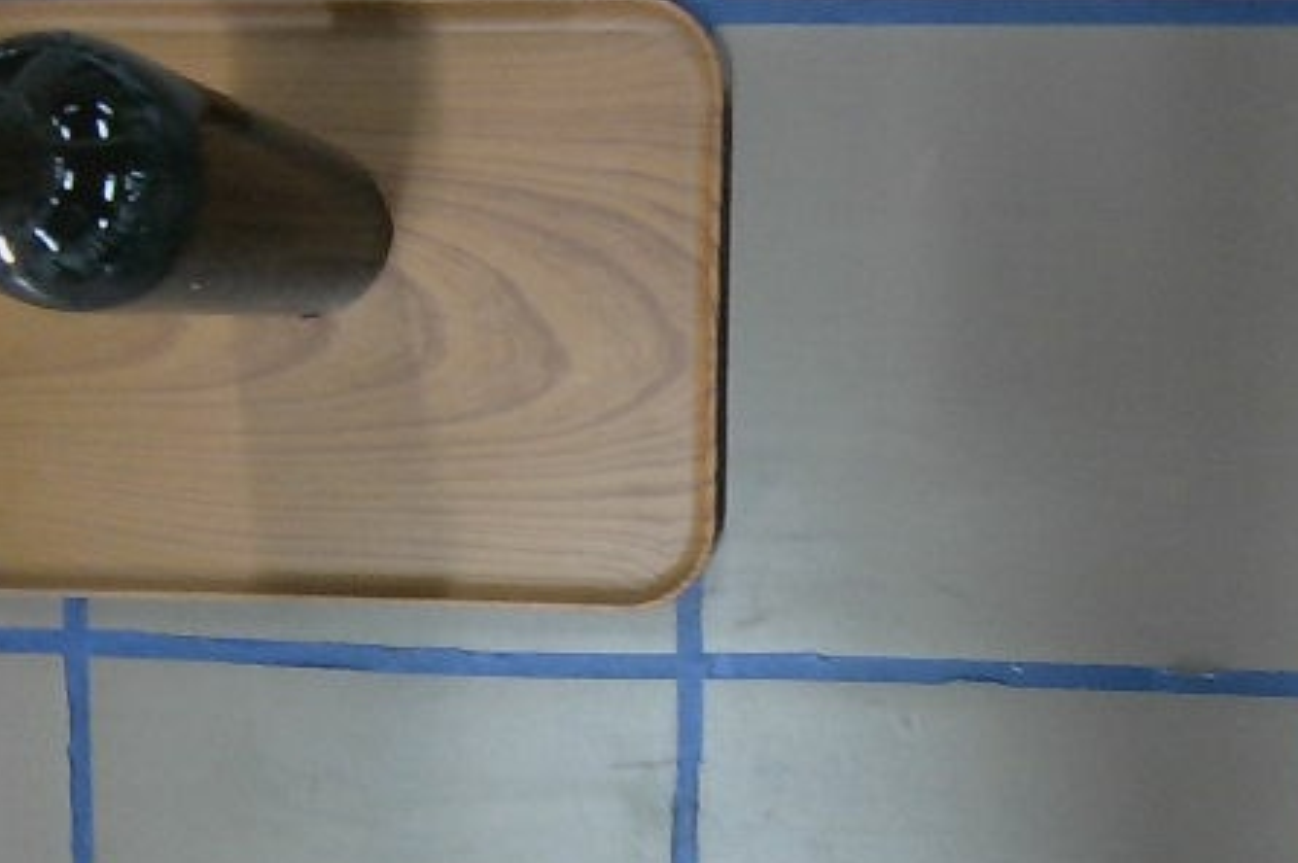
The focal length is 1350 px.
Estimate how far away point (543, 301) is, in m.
0.500
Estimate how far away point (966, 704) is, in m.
0.509
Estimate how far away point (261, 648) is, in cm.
52.6
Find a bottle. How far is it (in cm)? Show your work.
Location: (86, 176)
Edge pixels: (111, 308), (115, 48)
Size in pixels = √((115 − 111)² + (308 − 48)²) = 260 px
Real size ≈ 6.7 cm
Depth = focal length × real size ÷ size in pixels = 1350 × 6.7 ÷ 260 = 34.8 cm
